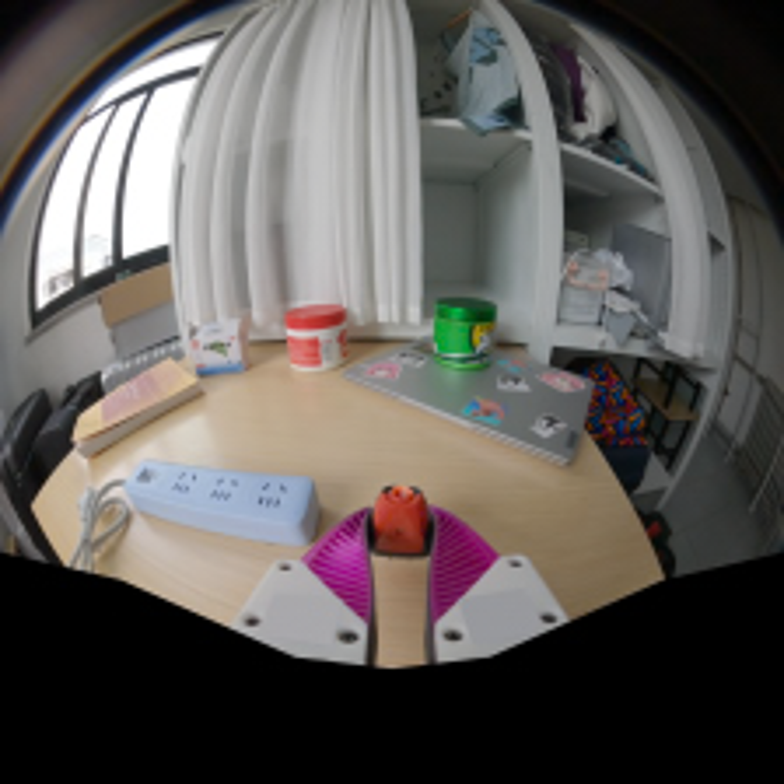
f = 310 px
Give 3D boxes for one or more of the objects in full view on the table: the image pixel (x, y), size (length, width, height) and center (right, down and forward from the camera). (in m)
white power strip: [250, 505], [0.193, 0.043, 0.034], [-0.148, 0.090, 0.200] m

